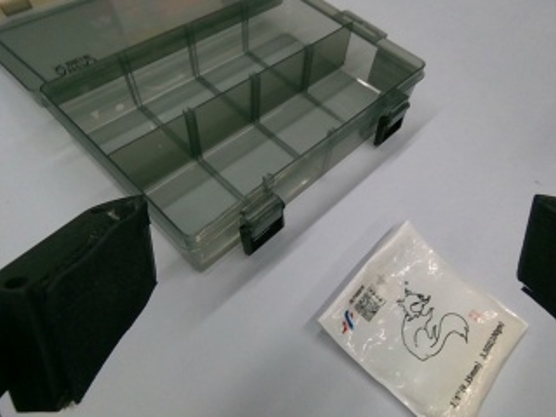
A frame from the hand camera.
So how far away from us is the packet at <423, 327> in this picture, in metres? 0.184 metres
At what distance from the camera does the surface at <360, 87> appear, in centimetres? 28.9 centimetres
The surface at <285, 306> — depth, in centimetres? 19.1 centimetres
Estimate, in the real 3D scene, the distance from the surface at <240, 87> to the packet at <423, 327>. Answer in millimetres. 168 millimetres
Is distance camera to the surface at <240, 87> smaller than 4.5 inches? no
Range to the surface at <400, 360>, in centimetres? 17.6 centimetres
